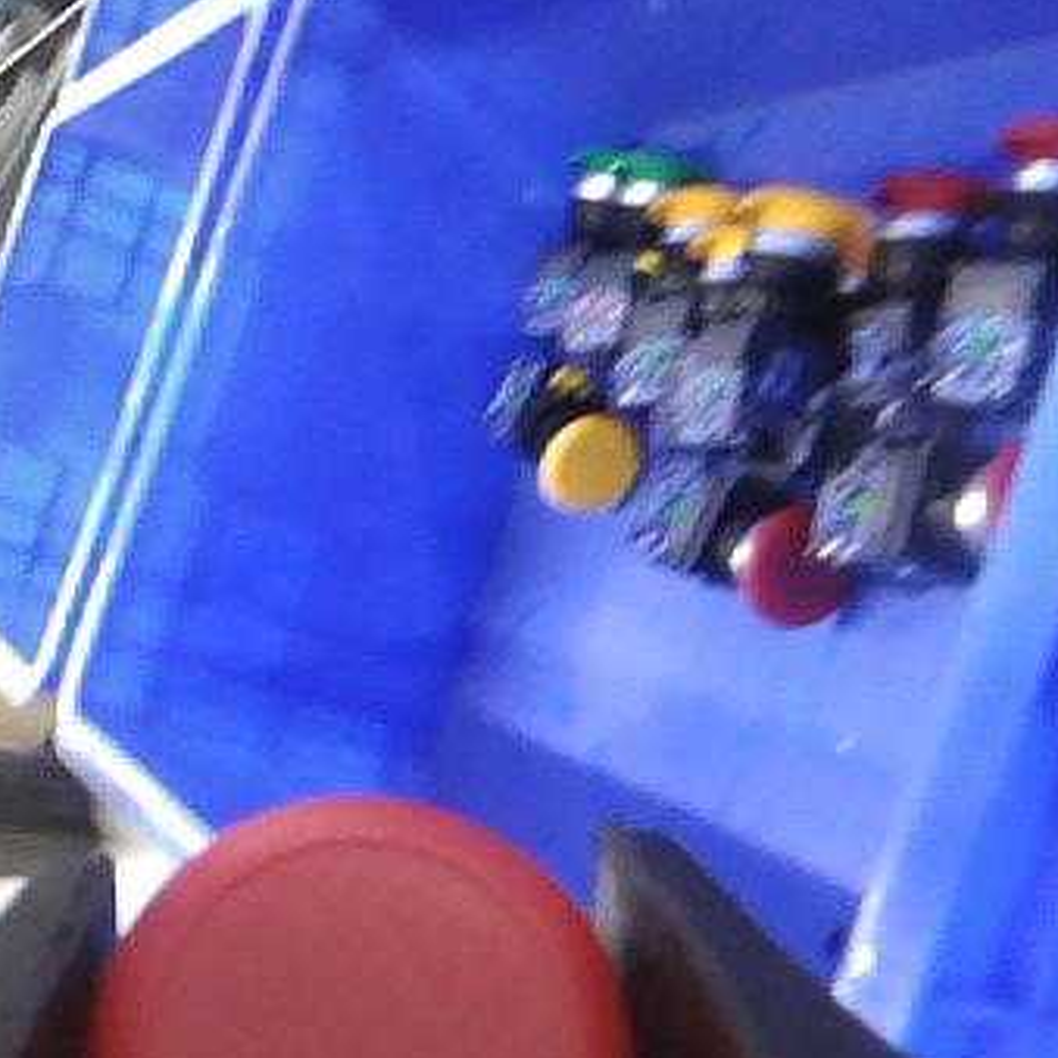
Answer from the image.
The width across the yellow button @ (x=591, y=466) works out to 1.4 in.
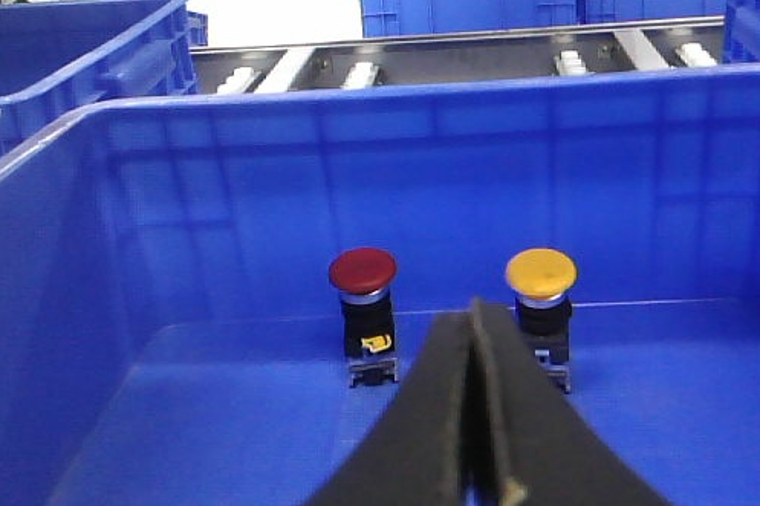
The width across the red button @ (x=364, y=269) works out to 1.4 in.
